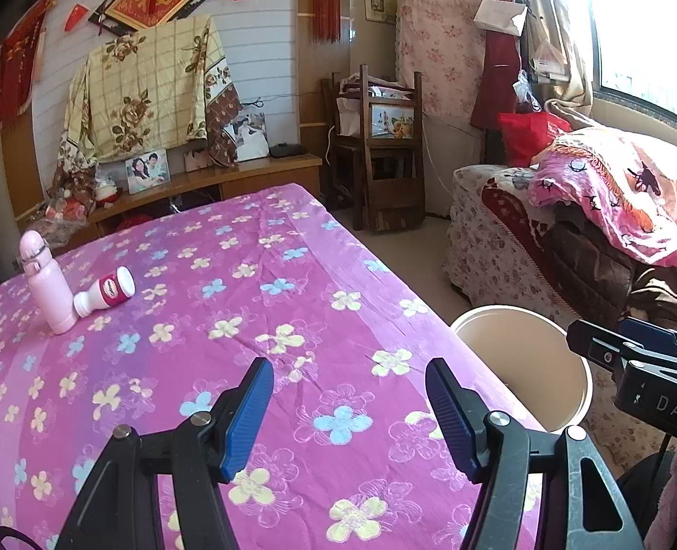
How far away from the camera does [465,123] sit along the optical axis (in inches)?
53.84

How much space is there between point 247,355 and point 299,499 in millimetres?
155

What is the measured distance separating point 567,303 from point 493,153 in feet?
3.887

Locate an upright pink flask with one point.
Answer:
(46, 283)

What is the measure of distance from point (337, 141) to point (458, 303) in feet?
3.751

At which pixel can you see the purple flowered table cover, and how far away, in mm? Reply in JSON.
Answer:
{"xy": [265, 304], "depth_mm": 343}

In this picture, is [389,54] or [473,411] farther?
[389,54]

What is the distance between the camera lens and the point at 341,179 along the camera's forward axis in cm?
171.8

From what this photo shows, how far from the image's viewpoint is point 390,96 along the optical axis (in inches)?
50.20

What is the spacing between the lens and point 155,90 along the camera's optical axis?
1.032m

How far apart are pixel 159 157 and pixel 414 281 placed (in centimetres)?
146.4

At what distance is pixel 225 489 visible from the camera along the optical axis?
6.08 inches

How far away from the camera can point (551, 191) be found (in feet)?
1.648

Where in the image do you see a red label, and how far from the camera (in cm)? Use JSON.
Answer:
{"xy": [106, 290], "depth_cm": 31.9}

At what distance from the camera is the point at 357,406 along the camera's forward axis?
22.2 centimetres

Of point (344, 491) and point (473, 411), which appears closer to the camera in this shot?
point (473, 411)

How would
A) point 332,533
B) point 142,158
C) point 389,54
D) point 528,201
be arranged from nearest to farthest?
1. point 332,533
2. point 528,201
3. point 142,158
4. point 389,54

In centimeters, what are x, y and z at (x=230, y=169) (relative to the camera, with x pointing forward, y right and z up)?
(138.8, -58.1, 57.5)

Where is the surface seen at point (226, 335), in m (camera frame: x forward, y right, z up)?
(0.297, -0.126, -0.067)

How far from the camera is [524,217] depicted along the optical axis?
25.15 inches
